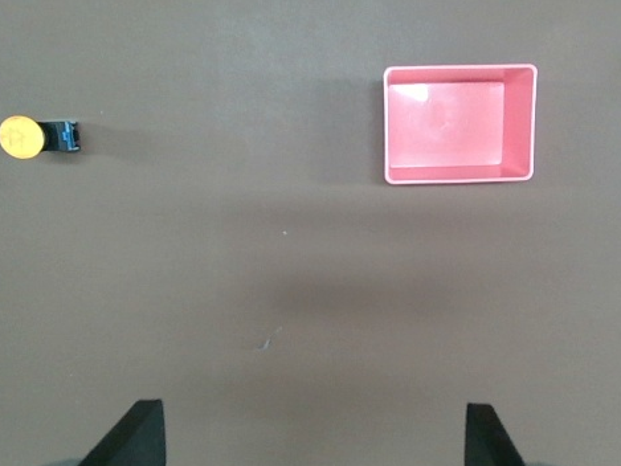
Please give the horizontal and the vertical move that line up the jaws with the yellow button @ (x=20, y=134). Pointing the fingers straight at the yellow button @ (x=20, y=134) calls for a shift of 0.291 m left and 0.111 m up.
How far left or right, up or down, and forward or back must the fingertips move to reach the pink bin @ (x=458, y=121)? The hand-frame displacement from the fingertips to the pink bin @ (x=458, y=121) is 0.126 m right, 0.130 m up and 0.401 m forward.
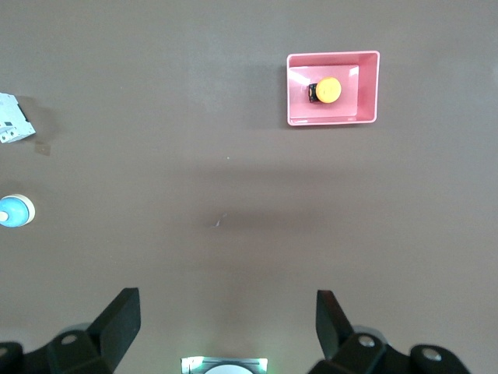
Please give the horizontal and the vertical move that line up the jaws with the yellow button @ (x=329, y=87). Pointing the fingers straight at the yellow button @ (x=329, y=87) calls for a shift of 0.134 m right and 0.178 m up.
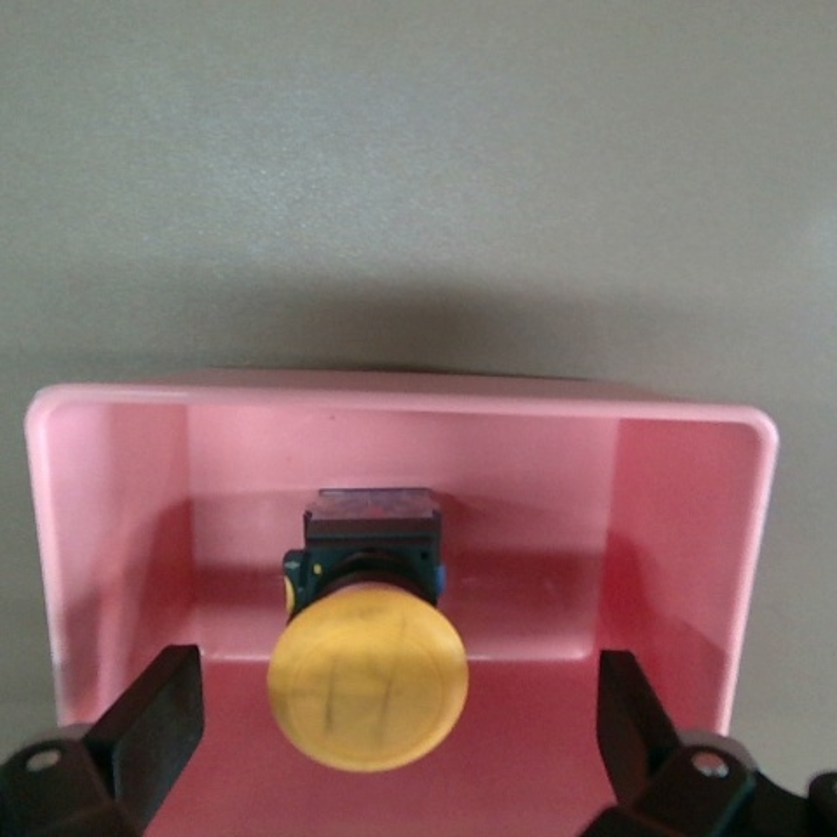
Please give the horizontal and the vertical move that line up the jaws with the pink bin @ (x=604, y=510). Pointing the fingers straight at the pink bin @ (x=604, y=510) calls for a shift of 0.059 m right and 0.027 m up.
